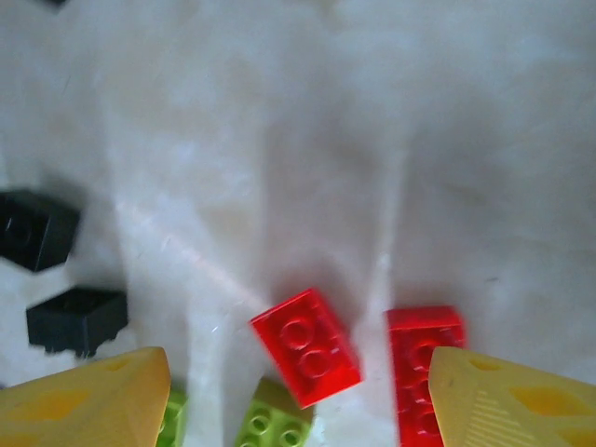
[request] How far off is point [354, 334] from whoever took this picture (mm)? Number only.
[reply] 181
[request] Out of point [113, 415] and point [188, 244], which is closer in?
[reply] point [113, 415]
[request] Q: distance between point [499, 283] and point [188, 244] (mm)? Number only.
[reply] 150
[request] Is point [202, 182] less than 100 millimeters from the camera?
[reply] no
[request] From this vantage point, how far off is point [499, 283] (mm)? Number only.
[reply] 167
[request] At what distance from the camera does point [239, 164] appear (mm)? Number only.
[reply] 174
